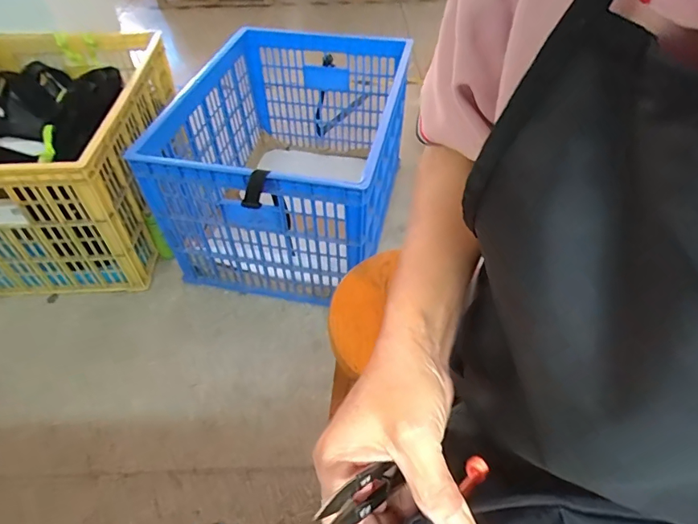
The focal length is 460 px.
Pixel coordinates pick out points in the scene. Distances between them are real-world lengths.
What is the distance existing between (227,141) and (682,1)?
181.7 centimetres

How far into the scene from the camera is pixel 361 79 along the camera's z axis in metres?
1.83

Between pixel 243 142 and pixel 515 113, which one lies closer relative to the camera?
pixel 515 113

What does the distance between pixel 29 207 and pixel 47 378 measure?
1.711 ft

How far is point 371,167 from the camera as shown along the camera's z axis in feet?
3.85

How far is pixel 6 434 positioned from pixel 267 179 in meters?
1.03

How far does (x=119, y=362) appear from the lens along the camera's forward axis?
4.647 ft

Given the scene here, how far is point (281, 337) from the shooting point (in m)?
1.46

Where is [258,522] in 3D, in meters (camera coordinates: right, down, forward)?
(-0.206, 0.595, 1.057)

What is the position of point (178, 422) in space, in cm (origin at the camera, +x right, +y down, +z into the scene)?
(-46.6, 44.0, 127.1)

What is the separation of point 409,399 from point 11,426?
5.009 ft

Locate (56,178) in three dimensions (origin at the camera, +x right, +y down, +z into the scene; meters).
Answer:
(-0.802, -0.231, 1.272)

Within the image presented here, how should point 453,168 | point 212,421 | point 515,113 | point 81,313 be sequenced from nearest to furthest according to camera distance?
1. point 515,113
2. point 453,168
3. point 212,421
4. point 81,313

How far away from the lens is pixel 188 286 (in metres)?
1.62

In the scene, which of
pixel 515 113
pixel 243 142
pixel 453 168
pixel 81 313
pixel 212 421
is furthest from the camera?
pixel 243 142

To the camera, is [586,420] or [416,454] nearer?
[586,420]

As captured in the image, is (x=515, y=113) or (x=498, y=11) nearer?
(x=515, y=113)

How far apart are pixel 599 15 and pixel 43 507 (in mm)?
1416

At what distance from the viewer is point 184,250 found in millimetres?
1522

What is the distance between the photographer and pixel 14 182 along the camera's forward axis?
4.302 ft

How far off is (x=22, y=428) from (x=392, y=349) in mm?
1463

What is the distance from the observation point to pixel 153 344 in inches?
57.64

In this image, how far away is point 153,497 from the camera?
3.694 ft
